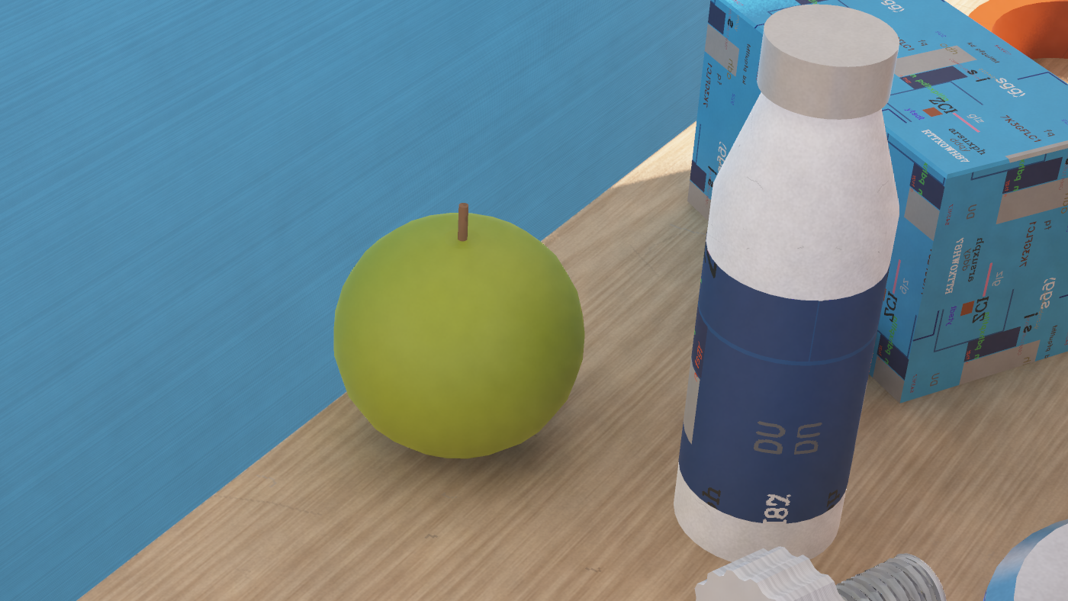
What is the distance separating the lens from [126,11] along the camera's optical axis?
88.4 cm

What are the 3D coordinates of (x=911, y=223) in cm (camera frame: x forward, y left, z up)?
(51.1, -10.3, 2.1)

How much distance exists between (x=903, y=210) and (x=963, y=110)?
0.035m

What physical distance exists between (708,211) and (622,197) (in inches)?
1.19

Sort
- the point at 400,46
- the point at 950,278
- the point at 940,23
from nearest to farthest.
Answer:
the point at 950,278, the point at 940,23, the point at 400,46

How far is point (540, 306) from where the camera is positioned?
0.477 meters

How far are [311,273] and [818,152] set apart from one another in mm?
712

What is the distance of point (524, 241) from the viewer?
49.0 cm

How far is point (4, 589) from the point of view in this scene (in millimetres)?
965

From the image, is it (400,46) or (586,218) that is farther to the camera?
(400,46)

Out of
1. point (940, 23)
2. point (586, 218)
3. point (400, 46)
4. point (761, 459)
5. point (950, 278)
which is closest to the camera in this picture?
point (761, 459)

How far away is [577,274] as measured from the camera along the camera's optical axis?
58.3 cm

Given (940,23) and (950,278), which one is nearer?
(950,278)

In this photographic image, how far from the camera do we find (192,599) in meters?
0.459

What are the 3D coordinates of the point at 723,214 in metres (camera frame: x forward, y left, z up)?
(0.432, -0.044, 0.020)

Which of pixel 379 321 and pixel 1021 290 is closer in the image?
pixel 379 321

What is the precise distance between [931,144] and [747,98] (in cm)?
8.0

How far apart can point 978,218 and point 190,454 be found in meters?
0.648

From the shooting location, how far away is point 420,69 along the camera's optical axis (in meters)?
1.119

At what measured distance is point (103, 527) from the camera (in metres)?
1.018

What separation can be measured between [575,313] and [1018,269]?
0.132 metres

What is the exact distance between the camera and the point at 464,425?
1.564 feet

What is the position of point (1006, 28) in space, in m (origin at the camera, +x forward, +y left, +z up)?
(0.700, -0.176, 0.102)
